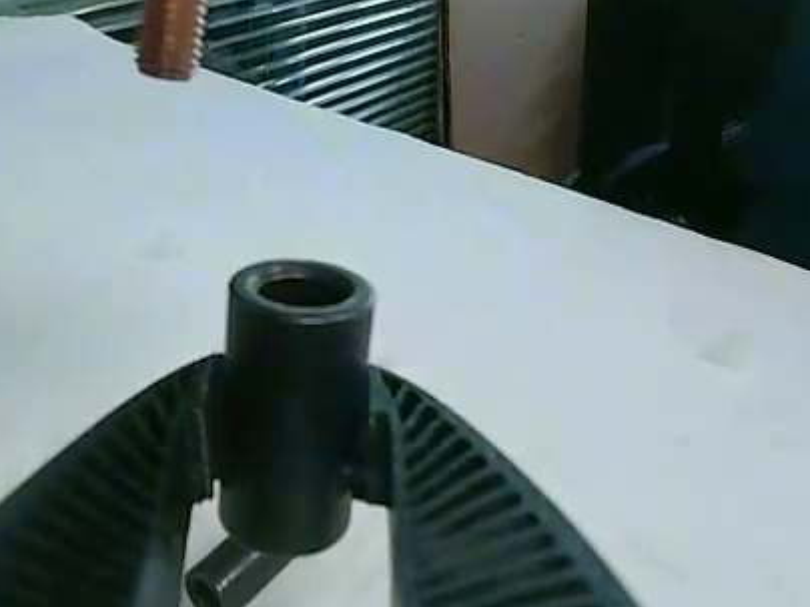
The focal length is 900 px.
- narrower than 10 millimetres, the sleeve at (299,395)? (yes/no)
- no
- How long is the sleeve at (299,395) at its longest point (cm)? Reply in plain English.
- Tip to tip, the sleeve at (299,395) measures about 4.3 centimetres.
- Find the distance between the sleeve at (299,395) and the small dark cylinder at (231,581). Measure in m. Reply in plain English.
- The straight-line distance between the sleeve at (299,395) and the small dark cylinder at (231,581) is 0.158 metres.
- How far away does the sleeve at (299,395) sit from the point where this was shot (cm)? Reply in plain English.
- Seen from the camera, the sleeve at (299,395) lies at a depth of 12.5 centimetres.
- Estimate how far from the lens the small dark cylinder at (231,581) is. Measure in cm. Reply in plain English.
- The distance between the lens and the small dark cylinder at (231,581) is 26.1 centimetres.
